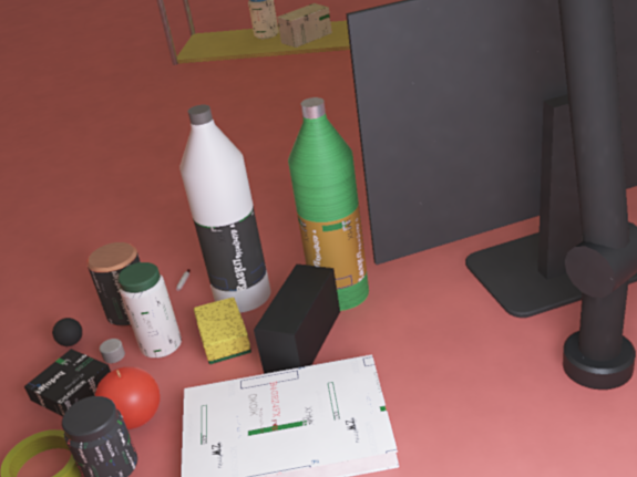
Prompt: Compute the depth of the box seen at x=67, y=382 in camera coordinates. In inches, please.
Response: 42.1

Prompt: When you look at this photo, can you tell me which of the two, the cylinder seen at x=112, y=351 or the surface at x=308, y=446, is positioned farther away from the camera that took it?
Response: cylinder seen at x=112, y=351

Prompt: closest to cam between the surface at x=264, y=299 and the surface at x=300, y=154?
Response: surface at x=300, y=154

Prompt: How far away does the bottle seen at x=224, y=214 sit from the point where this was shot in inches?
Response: 43.4

